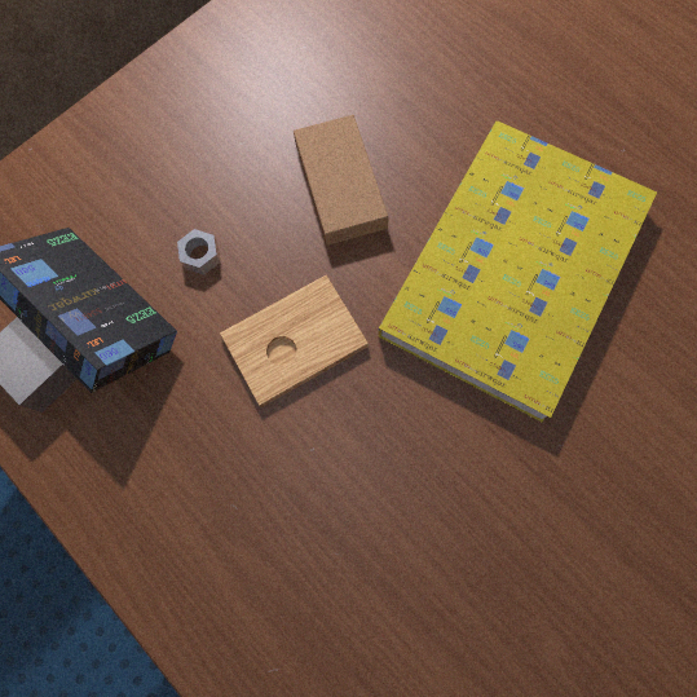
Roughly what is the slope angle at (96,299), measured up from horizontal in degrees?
roughly 39°
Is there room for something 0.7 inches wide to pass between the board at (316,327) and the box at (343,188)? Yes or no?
yes
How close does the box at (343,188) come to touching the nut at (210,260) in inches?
roughly 3.6 inches
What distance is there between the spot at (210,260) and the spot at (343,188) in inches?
roughly 5.2 inches
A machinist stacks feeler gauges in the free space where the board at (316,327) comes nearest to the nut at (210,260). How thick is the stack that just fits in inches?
roughly 2.3 inches
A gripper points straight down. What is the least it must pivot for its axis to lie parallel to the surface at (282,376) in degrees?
roughly 90°
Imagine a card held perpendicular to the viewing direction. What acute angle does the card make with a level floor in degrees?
roughly 15°
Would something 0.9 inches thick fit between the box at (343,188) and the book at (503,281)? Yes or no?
yes
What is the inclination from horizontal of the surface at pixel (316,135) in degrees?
roughly 0°
